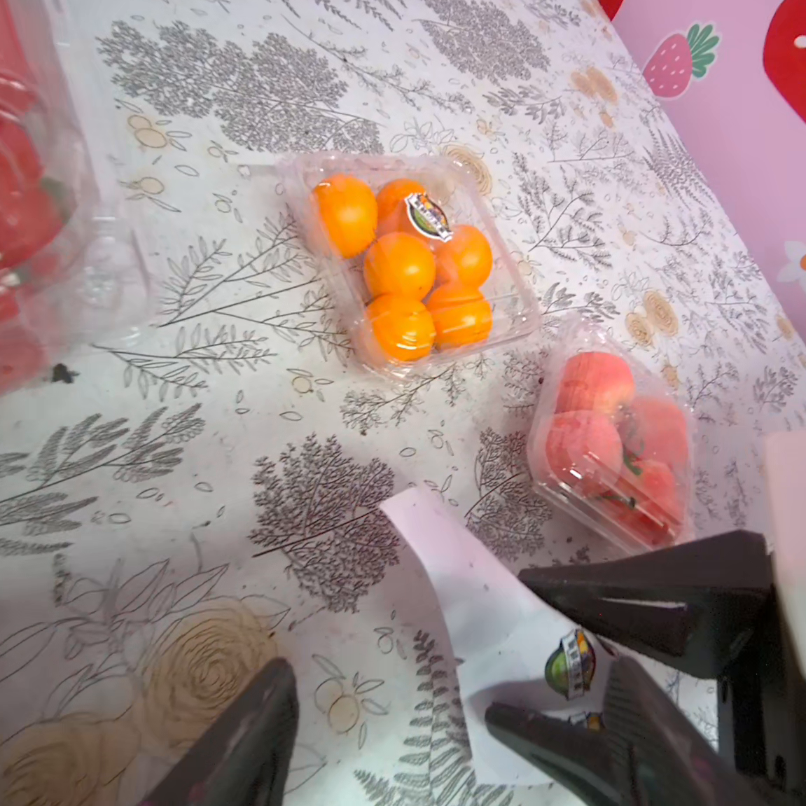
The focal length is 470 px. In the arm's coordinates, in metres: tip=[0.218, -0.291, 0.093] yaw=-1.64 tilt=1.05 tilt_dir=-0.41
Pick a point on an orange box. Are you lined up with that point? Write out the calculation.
Orange box: at (426, 216)
Where the gripper would land if lowered straight down: (336, 675)
Error right in the image ≈ 0.009 m
Error up in the image ≈ 0.172 m
Image right, in the arm's axes = (cos(yaw), sin(yaw)) = (cos(-1.64), sin(-1.64)) = (-0.069, -0.998)
Image up, in the arm's axes = (-sin(yaw), cos(yaw)) = (0.998, -0.069)
Move = error right × image right + error up × image up = 0.009 × (-0.069, -0.998) + 0.172 × (0.998, -0.069) = (0.171, -0.021) m
Target = tip + move = (0.218, -0.291) + (0.171, -0.021) = (0.389, -0.312) m
Length of the move = √(0.171² + (-0.021)²) = 0.172 m
Lined up (within 0.02 m)? 0.172 ≥ 0.02, so no
